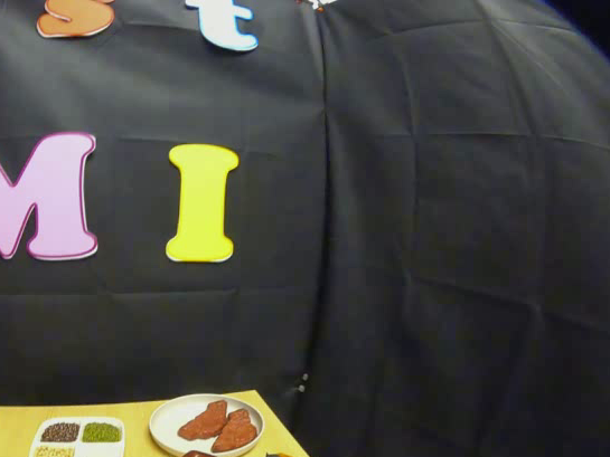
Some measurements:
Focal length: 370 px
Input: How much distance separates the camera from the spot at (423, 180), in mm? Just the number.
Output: 801
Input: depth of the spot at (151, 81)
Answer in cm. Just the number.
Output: 72.5
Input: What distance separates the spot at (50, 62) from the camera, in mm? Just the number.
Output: 587
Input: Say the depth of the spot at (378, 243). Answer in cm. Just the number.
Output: 86.6
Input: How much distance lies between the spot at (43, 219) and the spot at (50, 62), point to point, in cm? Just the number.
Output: 43.8
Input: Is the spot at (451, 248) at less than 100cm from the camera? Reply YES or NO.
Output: YES
